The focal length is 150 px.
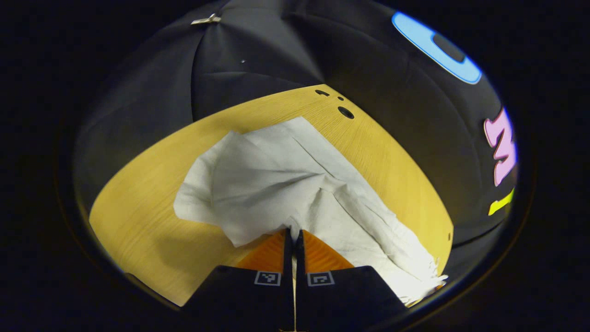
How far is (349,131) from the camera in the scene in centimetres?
30.9

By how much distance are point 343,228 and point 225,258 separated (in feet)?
0.47

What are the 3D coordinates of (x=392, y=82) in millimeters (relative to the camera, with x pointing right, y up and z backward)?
(314, 312, -316)

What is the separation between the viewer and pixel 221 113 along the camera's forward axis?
0.20 m

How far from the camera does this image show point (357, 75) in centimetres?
38.2

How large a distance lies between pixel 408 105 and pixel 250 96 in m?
0.57

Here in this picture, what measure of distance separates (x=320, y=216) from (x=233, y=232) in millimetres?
100

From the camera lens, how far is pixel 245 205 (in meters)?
0.13

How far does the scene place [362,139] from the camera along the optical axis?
1.022 ft

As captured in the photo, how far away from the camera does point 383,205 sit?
0.21 metres

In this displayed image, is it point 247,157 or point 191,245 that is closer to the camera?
point 191,245

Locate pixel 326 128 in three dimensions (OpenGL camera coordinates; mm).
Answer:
(62, 88, -274)

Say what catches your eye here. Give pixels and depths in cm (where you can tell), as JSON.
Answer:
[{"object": "trousers", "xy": [285, 185], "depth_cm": 16.4}, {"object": "wooden bench", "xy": [138, 207]}]

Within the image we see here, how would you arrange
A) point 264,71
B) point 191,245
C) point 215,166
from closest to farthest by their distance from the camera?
point 191,245 < point 215,166 < point 264,71

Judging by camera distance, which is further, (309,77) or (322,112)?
(309,77)

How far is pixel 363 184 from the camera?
0.721ft

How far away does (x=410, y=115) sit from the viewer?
0.35 m

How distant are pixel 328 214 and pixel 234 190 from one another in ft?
0.38
